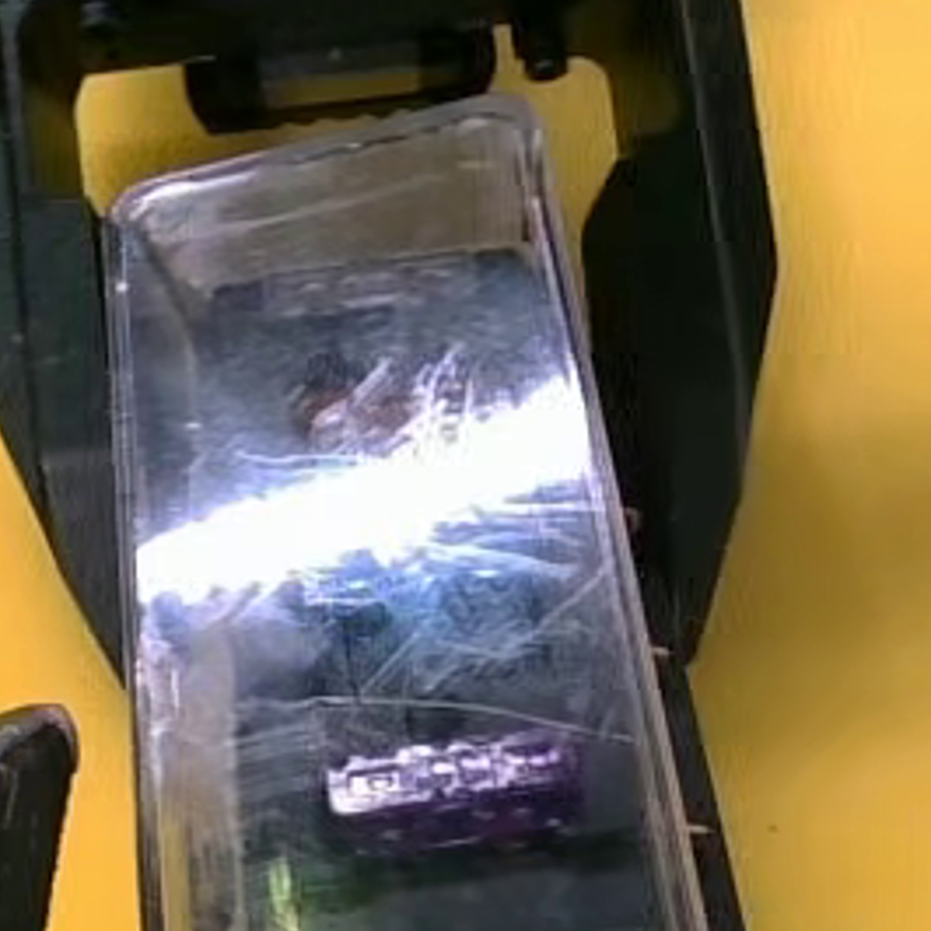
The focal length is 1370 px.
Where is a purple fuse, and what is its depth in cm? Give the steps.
Pixel: (460, 792)
Opposite edges: (332, 810), (578, 779)
Span in pixels = sqrt((578 - 332)^2 + (810 - 779)^2) = 248 px
Physical span ≈ 2.1 cm
Depth = focal length * physical span / span in pixels = 1370 * 2.1 / 248 = 11.6 cm
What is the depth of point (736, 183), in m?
0.135
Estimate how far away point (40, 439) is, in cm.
13.1
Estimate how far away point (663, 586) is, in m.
0.132
